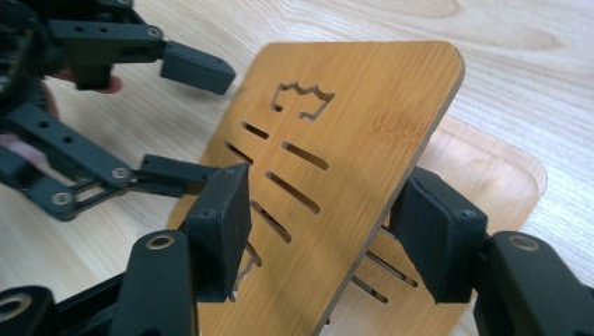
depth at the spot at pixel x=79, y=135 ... 12.5 cm
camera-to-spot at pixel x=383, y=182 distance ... 8.3 cm
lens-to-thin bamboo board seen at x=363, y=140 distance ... 9.1 cm
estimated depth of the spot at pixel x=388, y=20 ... 17.6 cm
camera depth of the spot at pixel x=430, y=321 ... 14.1 cm
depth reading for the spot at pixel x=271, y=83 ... 14.7 cm
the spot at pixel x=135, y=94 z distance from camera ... 23.3 cm
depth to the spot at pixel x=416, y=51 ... 8.8 cm
